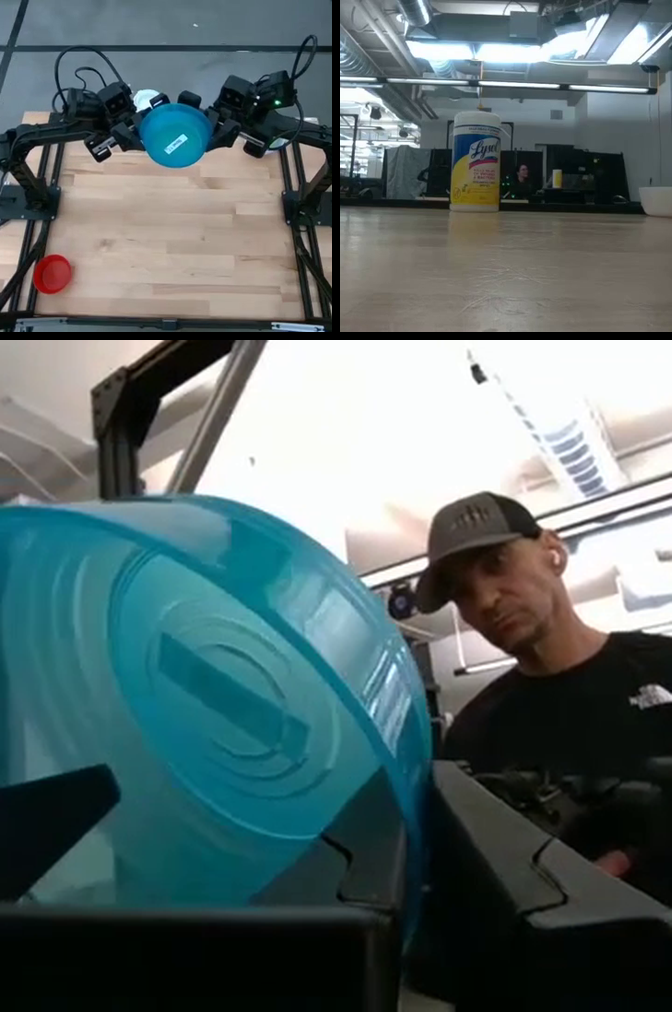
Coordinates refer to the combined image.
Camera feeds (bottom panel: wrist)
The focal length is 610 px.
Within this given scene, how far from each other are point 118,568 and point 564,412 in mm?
3218

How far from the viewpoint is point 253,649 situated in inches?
5.31

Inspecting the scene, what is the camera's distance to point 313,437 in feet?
11.11

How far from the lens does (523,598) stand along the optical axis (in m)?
0.81

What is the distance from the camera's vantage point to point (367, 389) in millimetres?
3110

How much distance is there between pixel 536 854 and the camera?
0.227 feet

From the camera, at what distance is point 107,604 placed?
13.6cm

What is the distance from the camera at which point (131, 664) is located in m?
0.14

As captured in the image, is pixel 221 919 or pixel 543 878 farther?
pixel 543 878

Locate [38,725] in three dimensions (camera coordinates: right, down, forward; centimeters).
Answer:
(-7.3, 1.2, 15.0)

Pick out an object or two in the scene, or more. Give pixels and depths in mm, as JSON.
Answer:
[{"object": "person", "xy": [603, 714], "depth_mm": 805}]

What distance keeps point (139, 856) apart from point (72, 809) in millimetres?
22

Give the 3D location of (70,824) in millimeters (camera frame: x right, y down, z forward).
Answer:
(-69, 39, 159)

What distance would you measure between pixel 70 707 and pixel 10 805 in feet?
0.10

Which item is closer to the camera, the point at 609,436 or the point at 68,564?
the point at 68,564

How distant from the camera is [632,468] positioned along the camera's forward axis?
3.60 m

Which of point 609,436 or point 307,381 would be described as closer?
point 307,381

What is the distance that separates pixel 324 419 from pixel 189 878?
135.65 inches
